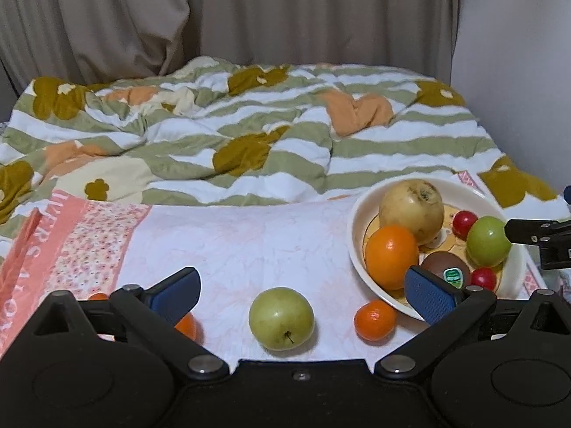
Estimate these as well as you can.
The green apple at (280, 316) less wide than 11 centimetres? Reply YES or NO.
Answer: YES
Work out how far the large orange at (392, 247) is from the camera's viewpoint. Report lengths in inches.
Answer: 10.9 inches
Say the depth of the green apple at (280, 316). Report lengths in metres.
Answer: 0.245 metres
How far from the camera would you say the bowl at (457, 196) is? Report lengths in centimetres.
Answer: 37.4 centimetres
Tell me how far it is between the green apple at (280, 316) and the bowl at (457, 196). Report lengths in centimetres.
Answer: 26.5 centimetres
